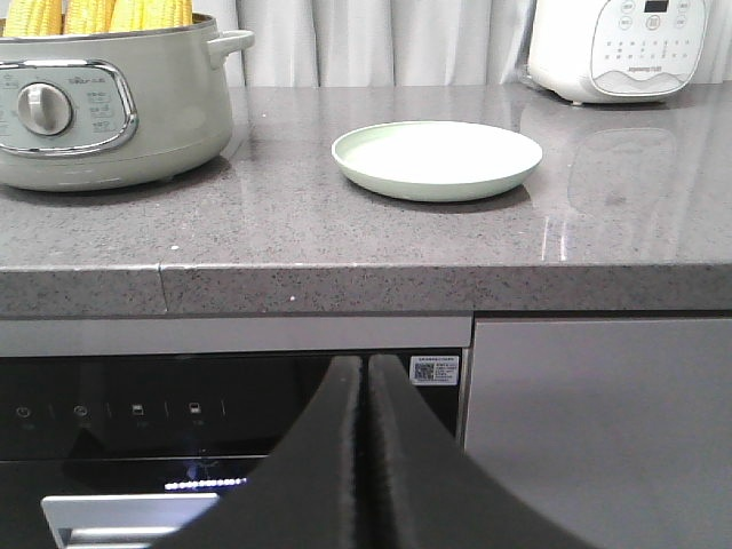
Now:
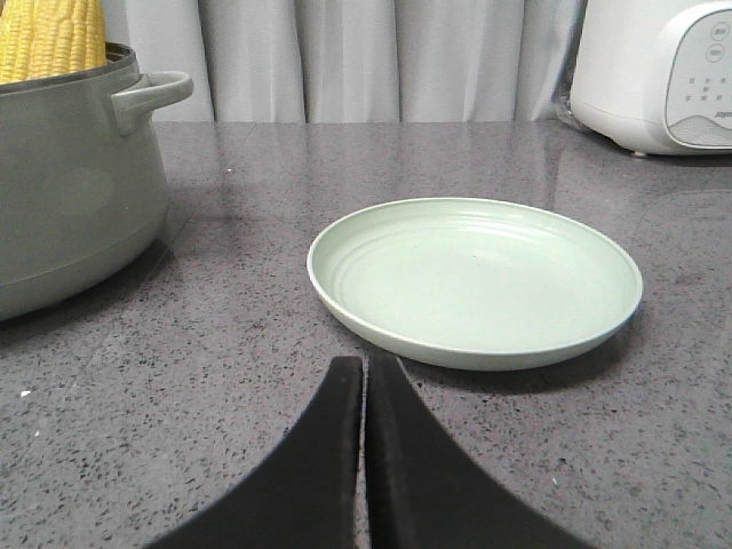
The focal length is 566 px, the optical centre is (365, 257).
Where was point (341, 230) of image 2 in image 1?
[352, 138]
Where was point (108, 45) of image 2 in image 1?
[194, 15]
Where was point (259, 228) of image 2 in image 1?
[292, 146]
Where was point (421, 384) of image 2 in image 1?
[403, 211]
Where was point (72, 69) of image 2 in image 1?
[176, 26]
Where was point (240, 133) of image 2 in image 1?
[267, 93]
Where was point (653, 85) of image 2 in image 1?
[582, 48]
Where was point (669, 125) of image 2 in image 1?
[594, 78]
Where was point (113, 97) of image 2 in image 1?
[208, 43]
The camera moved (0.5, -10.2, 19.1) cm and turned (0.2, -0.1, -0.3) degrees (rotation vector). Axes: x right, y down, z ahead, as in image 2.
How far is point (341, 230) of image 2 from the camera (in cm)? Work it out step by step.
Match in image 1: (352, 138)
Lens distortion: small
Without the rotation = (352, 138) rotated by (-0.2, 0.1, 0.3) degrees = (354, 140)
Shift in y = 140 − 230 = -90 px
Pixels from centre = 140 − 257 = -117 px
Depth = (focal length × move down − pixels from centre × move ahead) / shift = (566 × (-10.2) − (-117) × 19.1) / (-90) = (-5773.2 − (-2234.7)) / (-90) = -3538.5 / (-90) = 39.3 cm
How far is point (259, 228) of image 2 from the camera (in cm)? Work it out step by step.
Match in image 1: (292, 146)
Lens distortion: small
Without the rotation = (292, 146) rotated by (-0.2, 0.1, 0.3) degrees = (294, 148)
Shift in y = 148 − 228 = -80 px
Pixels from centre = 148 − 257 = -109 px
Depth = (focal length × move down − pixels from centre × move ahead) / shift = (566 × (-10.2) − (-109) × 19.1) / (-80) = (-5773.2 − (-2081.9)) / (-80) = -3691.3 / (-80) = 46.1 cm
